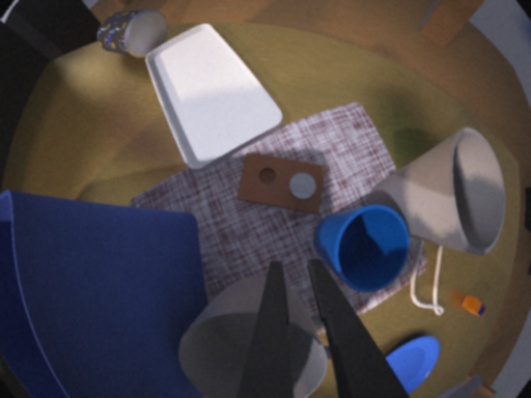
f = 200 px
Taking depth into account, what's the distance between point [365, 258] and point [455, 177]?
approx. 10.0 cm

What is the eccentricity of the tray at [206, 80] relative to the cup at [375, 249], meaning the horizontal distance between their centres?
approx. 22.3 cm

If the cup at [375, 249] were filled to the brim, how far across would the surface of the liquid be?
approx. 4.8 cm

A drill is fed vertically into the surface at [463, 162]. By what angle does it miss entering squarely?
approx. 84°

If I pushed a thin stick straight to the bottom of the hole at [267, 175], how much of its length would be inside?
approx. 0.7 cm

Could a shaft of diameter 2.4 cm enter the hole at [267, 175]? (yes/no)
no

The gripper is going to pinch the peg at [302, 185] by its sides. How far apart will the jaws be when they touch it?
approx. 2.2 cm

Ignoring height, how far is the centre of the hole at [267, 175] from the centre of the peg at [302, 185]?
approx. 3.1 cm

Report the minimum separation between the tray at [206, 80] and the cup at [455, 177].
approx. 10.7 cm

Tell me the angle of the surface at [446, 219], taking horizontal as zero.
approx. 84°

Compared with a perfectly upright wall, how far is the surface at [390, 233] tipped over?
approx. 2°

